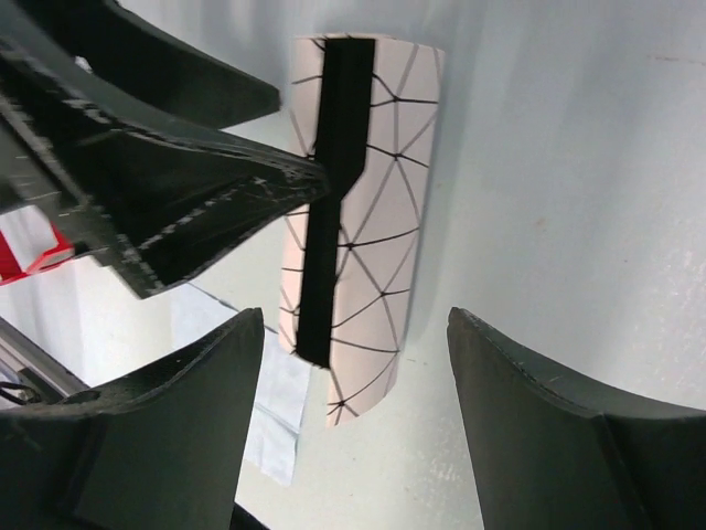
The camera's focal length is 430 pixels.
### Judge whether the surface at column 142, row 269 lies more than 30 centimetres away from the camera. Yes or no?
No.

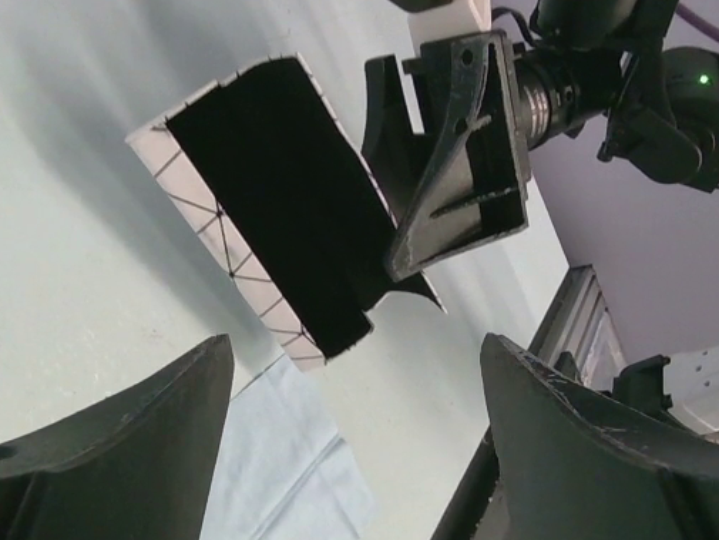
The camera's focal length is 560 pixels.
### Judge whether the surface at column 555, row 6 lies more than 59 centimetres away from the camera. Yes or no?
No.

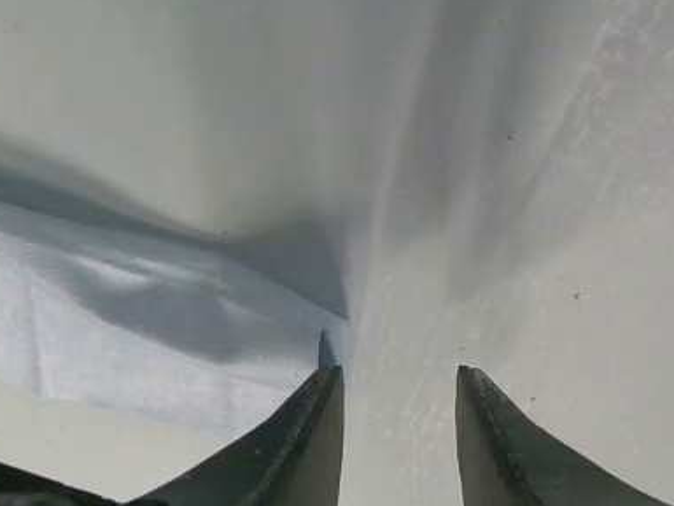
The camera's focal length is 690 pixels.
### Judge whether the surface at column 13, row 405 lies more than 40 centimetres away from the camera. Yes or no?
No.

